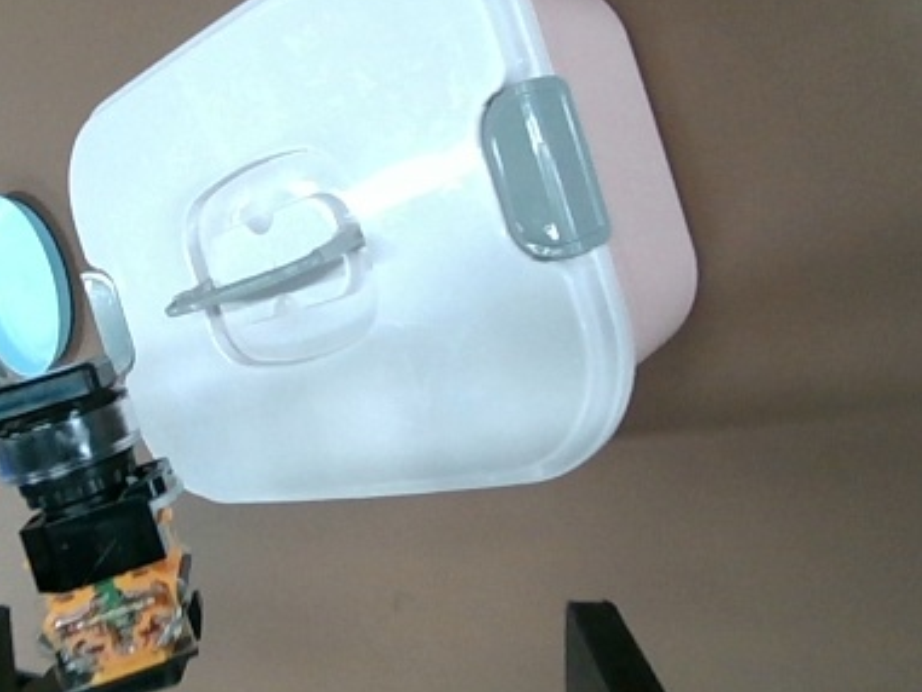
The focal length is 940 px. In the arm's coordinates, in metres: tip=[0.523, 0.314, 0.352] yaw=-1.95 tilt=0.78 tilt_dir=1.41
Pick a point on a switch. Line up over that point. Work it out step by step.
Switch: at (110, 581)
Going straight down, the gripper lands at: (875, 254)
Error right in the image ~ -0.075 m
Error up in the image ~ -0.030 m
Image right, in the arm's axes = (cos(yaw), sin(yaw)) = (cos(-1.95), sin(-1.95)) = (-0.370, -0.929)
Image up, in the arm's axes = (-sin(yaw), cos(yaw)) = (0.929, -0.370)
Move = error right * image right + error up * image up = -0.075 * (-0.370, -0.929) + (-0.030) * (0.929, -0.370) = (0.000, 0.081) m
New position = tip + move = (0.523, 0.314) + (0.000, 0.081) = (0.523, 0.395) m
Distance to move = sqrt(0.000**2 + 0.081**2) = 0.081 m
Lined up before the move (within 0.02 m)? 0.081 >= 0.02, so no
